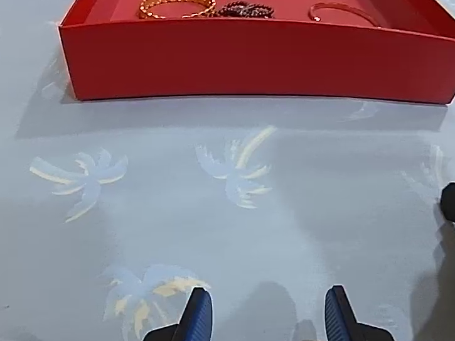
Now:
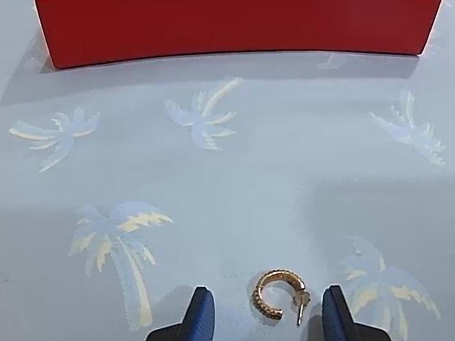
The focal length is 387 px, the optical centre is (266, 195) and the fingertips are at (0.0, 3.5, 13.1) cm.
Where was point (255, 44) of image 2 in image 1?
[288, 89]
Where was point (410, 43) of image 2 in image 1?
[441, 93]
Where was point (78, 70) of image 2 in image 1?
[100, 103]
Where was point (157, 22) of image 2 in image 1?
[189, 62]
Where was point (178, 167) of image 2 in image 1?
[213, 227]
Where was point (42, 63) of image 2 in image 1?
[62, 90]
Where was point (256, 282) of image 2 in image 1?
out of view
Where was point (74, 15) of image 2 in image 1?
[99, 47]
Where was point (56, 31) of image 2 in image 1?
[80, 61]
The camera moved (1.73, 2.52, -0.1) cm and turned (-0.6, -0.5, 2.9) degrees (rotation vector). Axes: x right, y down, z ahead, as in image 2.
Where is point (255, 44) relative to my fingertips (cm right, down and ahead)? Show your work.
Match in image 1: (288, 89)
Lens distortion: too large to triangulate
Depth by eye: about 21.4 cm
Right of the camera: about -0.6 cm
Down from the camera: about -8.9 cm
Offset = (right, down, depth) - fingertips = (-0.6, -8.9, 21.4) - (0.0, 3.5, 13.1) = (-0.6, -12.4, 8.3) cm
Between the fingers? no
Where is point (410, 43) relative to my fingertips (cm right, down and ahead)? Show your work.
Match in image 1: (441, 93)
Lens distortion: too large to triangulate
Depth by eye: about 22.7 cm
Right of the camera: about 9.5 cm
Down from the camera: about -10.0 cm
Offset = (right, down, depth) - fingertips = (9.5, -10.0, 22.7) - (0.0, 3.5, 13.1) = (9.5, -13.5, 9.6) cm
Between the fingers? no
